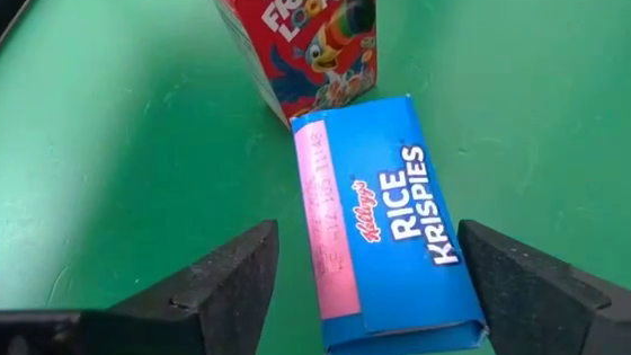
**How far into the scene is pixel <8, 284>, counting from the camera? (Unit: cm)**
24.3cm

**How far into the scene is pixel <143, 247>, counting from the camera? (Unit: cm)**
23.9cm

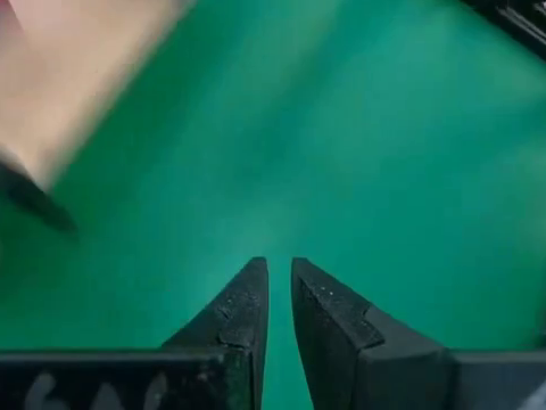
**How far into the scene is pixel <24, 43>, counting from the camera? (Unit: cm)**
21.7cm

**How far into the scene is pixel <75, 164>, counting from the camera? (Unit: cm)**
34.7cm

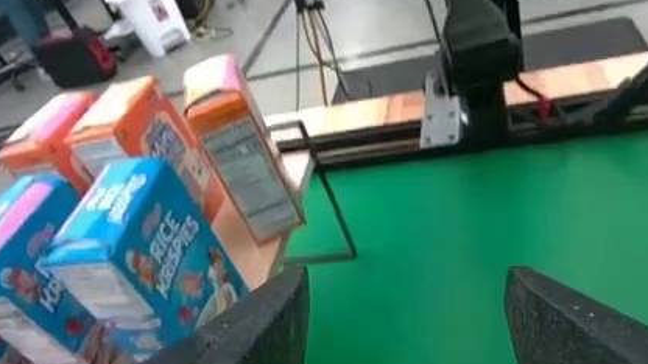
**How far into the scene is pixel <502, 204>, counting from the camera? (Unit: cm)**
54.4cm

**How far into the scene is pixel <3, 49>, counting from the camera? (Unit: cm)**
473.4cm

